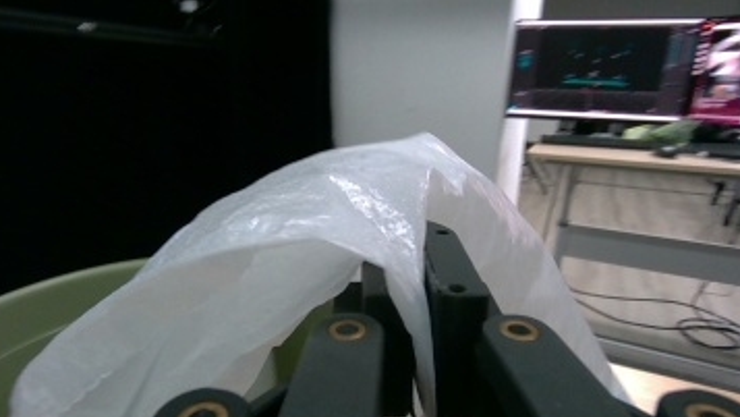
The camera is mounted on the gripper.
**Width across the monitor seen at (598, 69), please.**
About 0.34 meters across.

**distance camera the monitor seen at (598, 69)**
The depth is 1.64 meters.

